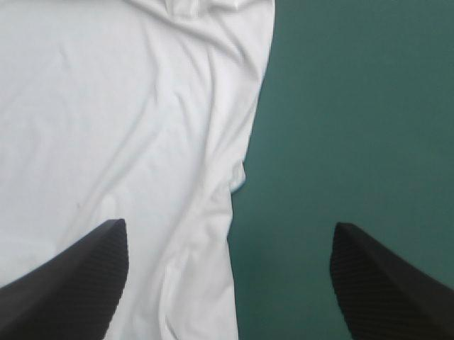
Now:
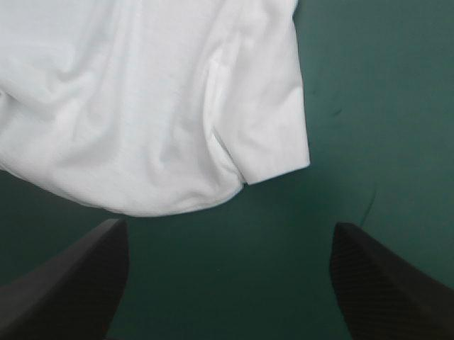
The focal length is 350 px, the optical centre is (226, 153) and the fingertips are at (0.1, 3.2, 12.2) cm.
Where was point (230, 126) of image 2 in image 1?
[179, 318]
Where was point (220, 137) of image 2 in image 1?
[171, 328]
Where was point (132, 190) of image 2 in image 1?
out of view
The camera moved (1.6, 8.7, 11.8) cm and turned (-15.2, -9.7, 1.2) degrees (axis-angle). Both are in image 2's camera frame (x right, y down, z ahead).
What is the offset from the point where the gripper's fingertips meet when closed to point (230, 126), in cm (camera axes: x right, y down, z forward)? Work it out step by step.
Match in image 1: (179, 318)
Lens distortion: small
Corrected for the turn = (179, 318) rotated by (15.2, 9.7, -1.2) degrees = (242, 214)
Disparity in y = 214 - 126 = 88 px
Pixels from centre = 214 - 153 = 61 px
Depth = (focal length × move down - pixels from centre × move ahead) / disparity = (350 × 8.7 - 61 × 11.8) / 88 = (3045 - 719.8) / 88 = 2325.2 / 88 = 26.4 cm
Right of the camera = (x - centre x) × depth / focal length = (230 - 226) × 26.4 / 350 = 0.3 cm
Down from the camera = (y - centre y) × depth / focal length = (126 - 153) × 26.4 / 350 = -2.0 cm
Offset = (right, down, depth) - fingertips = (0.3, -2.0, 26.4) - (0.1, 3.2, 12.2) = (0.2, -5.2, 14.2) cm
If I closed now, would that point be between the fingertips? no
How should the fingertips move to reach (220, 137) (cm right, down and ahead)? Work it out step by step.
Match in image 1: (171, 328)
Lens distortion: small
Corrected for the turn = (171, 328) rotated by (15.2, 9.7, -1.2) degrees = (236, 222)
Disparity in y = 222 - 137 = 85 px
Pixels from centre = 222 - 153 = 69 px
Depth = (focal length × move down - pixels from centre × move ahead) / disparity = (350 × 8.7 - 69 × 11.8) / 85 = (3045 - 814.2) / 85 = 2230.8 / 85 = 26.2 cm
Right of the camera = (x - centre x) × depth / focal length = (220 - 226) × 26.2 / 350 = -0.4 cm
Down from the camera = (y - centre y) × depth / focal length = (137 - 153) × 26.2 / 350 = -1.2 cm
Offset = (right, down, depth) - fingertips = (-0.4, -1.2, 26.2) - (0.1, 3.2, 12.2) = (-0.5, -4.4, 14.0) cm
If I closed now, would that point be between the fingertips? no
